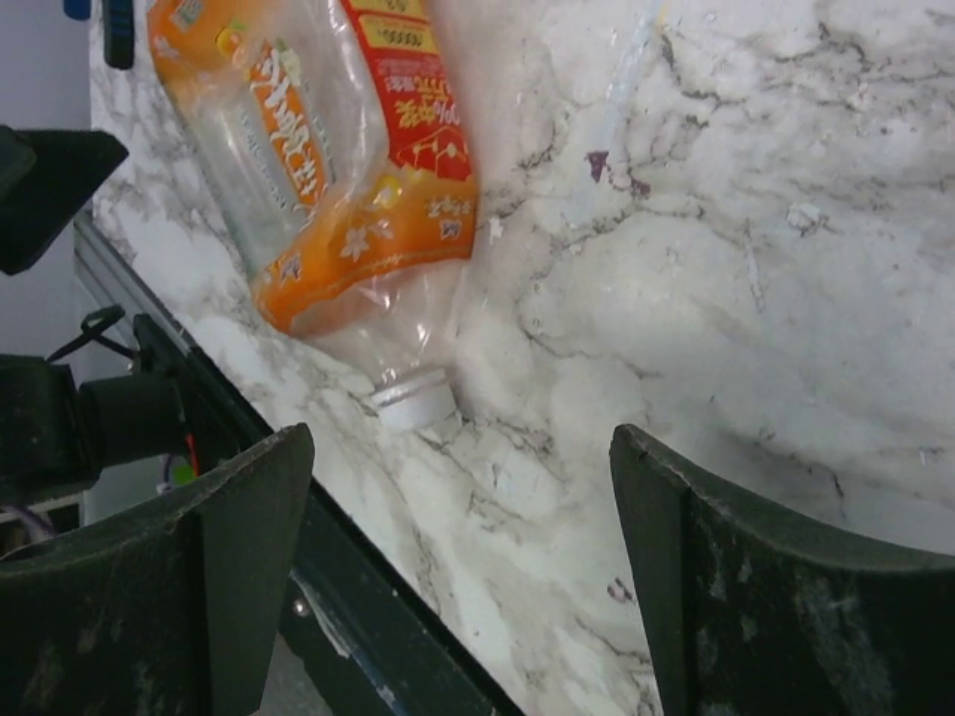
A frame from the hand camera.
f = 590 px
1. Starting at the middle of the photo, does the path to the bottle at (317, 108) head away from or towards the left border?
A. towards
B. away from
A
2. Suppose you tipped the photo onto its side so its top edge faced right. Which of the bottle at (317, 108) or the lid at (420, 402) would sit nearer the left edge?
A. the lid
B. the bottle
A
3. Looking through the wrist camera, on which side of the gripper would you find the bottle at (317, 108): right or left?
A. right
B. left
B
